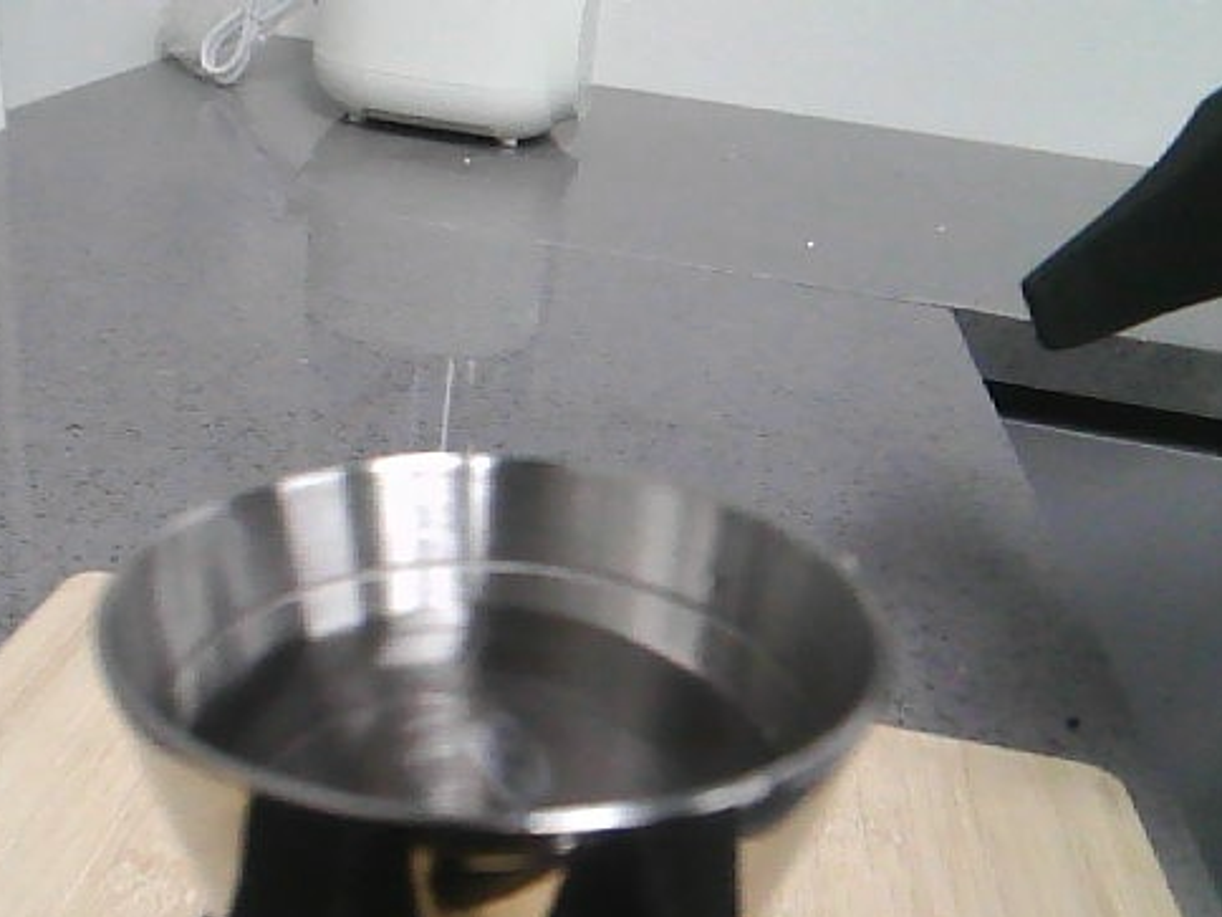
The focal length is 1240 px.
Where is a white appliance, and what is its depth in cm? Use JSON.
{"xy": [450, 56], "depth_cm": 90.4}
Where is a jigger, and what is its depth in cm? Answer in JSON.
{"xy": [483, 761], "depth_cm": 9.1}
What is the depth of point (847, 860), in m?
0.28
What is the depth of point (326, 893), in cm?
6.0
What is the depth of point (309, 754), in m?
0.09
